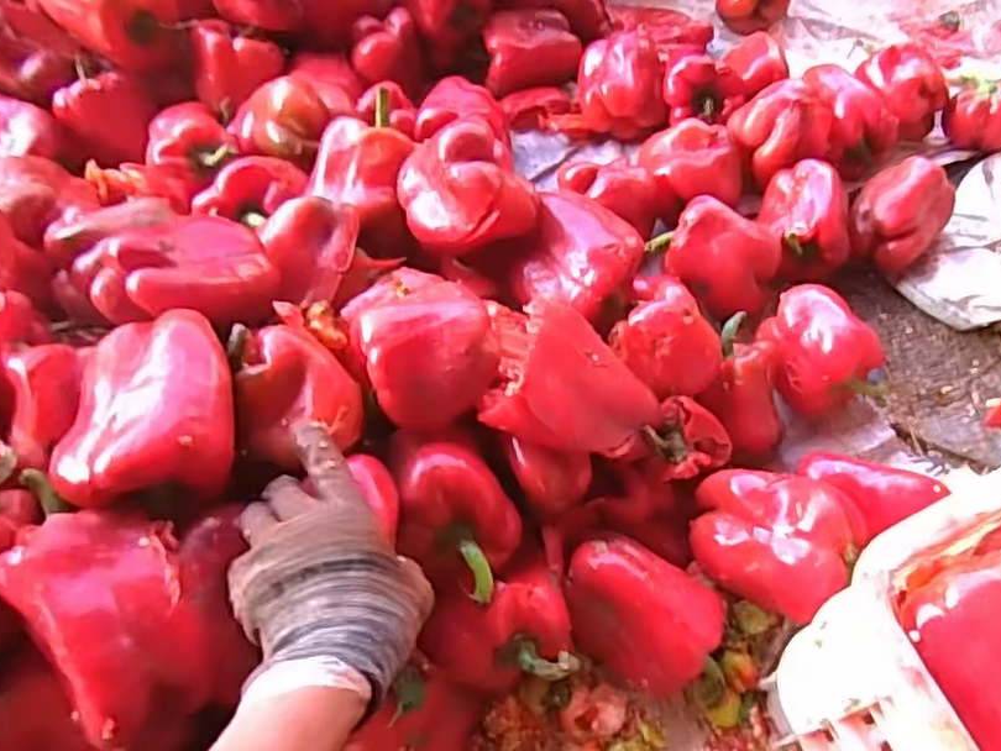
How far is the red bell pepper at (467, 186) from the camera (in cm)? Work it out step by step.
Edge pixels: (444, 126), (517, 237)
Real size ≈ 10.5 cm
Size in pixels = √((517 - 444)² + (237 - 126)²) = 133 px
Focal length ≈ 770 px
Depth = focal length · real size / size in pixels = 770 · 10.5 / 133 = 60.8 cm
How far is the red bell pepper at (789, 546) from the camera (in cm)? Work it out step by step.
Edge pixels: (695, 496), (850, 573)
Real size ≈ 12.5 cm
Size in pixels = √((850 - 695)² + (573 - 496)²) = 173 px
Depth = focal length · real size / size in pixels = 770 · 12.5 / 173 = 55.6 cm
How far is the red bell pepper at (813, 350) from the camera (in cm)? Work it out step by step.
Edge pixels: (781, 293), (866, 381)
Real size ≈ 10.6 cm
Size in pixels = √((866 - 781)² + (381 - 293)²) = 122 px
Depth = focal length · real size / size in pixels = 770 · 10.6 / 122 = 66.9 cm
